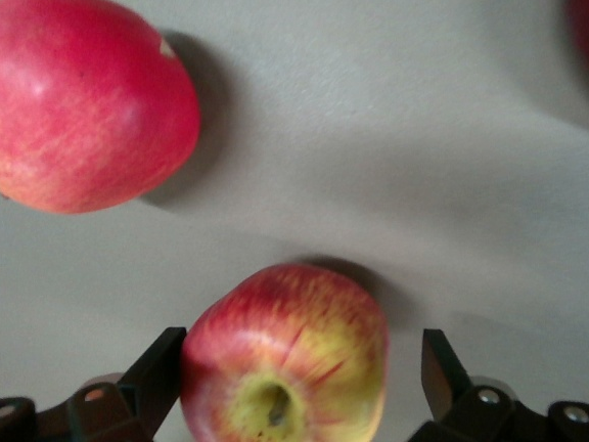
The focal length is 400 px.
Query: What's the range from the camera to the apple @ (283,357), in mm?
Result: Depth: 117 mm.
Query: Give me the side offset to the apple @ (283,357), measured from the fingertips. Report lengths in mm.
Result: Estimate: 3 mm to the left.
